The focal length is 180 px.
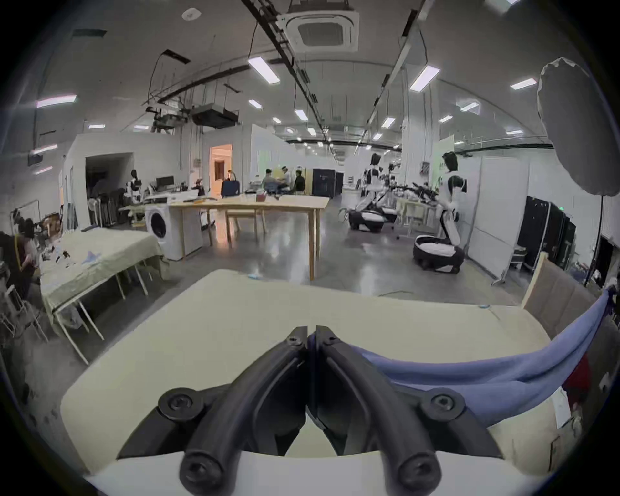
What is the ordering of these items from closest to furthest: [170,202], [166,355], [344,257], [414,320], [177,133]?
[166,355]
[414,320]
[170,202]
[344,257]
[177,133]

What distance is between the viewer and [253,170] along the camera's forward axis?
6114 millimetres

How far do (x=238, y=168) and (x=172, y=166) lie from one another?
2724mm

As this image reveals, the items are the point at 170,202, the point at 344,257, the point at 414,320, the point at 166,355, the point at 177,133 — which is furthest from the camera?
the point at 177,133

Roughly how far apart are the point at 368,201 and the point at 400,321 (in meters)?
3.048

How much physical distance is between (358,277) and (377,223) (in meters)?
1.811

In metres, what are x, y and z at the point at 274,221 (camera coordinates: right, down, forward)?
(-0.809, -0.619, 4.051)

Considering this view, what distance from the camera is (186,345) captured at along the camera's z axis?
477mm

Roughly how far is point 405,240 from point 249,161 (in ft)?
18.540

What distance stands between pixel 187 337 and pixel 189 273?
150.9 cm

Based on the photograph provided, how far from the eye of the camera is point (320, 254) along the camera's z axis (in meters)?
2.426

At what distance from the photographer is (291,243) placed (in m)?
2.770

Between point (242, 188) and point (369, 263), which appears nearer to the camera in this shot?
point (369, 263)

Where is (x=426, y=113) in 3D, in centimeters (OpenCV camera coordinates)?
(343.3, -399.2, 370.6)

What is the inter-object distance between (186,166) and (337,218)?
6.108 meters

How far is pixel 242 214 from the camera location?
103.80 inches

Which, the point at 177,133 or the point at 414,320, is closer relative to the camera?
the point at 414,320

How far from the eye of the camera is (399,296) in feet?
5.106

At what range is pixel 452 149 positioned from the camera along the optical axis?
7.245 ft

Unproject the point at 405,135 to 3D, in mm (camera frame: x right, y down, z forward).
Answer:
(2834, -3391, 4336)

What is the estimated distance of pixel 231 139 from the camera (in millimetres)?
5674

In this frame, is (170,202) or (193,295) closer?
(193,295)

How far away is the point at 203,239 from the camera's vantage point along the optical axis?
9.020 ft
